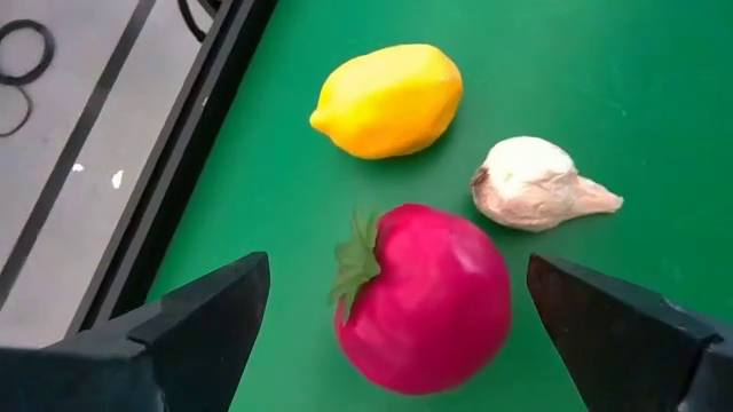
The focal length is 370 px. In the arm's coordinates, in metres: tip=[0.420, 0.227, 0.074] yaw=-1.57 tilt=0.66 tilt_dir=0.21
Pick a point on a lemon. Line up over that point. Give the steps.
Lemon: at (383, 115)
Spot straight below the gripper: (406, 278)
Offset right in the image ≈ -0.008 m
Offset up in the image ≈ 0.068 m
Image right, in the arm's axes = (cos(yaw), sin(yaw)) = (cos(-1.57), sin(-1.57)) = (0.001, -1.000)
Image up, in the arm's axes = (-sin(yaw), cos(yaw)) = (1.000, 0.001)
Move = offset right × image right + offset up × image up = -0.008 × (0.001, -1.000) + 0.068 × (1.000, 0.001) = (0.068, 0.008) m
Target = tip + move = (0.420, 0.227) + (0.068, 0.008) = (0.488, 0.235) m
Distance to move = √(0.068² + 0.008²) = 0.068 m
Lined up to begin with (within 0.02 m)? 0.068 ≥ 0.02, so no
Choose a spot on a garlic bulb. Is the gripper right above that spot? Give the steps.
Garlic bulb: at (530, 190)
Spot straight below the gripper: (406, 278)
Offset right in the image ≈ 0.047 m
Offset up in the image ≈ 0.034 m
Image right, in the arm's axes = (cos(yaw), sin(yaw)) = (cos(-1.57), sin(-1.57)) = (0.001, -1.000)
Image up, in the arm's axes = (-sin(yaw), cos(yaw)) = (1.000, 0.001)
Move = offset right × image right + offset up × image up = 0.047 × (0.001, -1.000) + 0.034 × (1.000, 0.001) = (0.034, -0.047) m
Target = tip + move = (0.420, 0.227) + (0.034, -0.047) = (0.454, 0.180) m
Distance to move = √(0.034² + (-0.047)²) = 0.058 m
Lined up (within 0.02 m)? 0.058 ≥ 0.02, so no
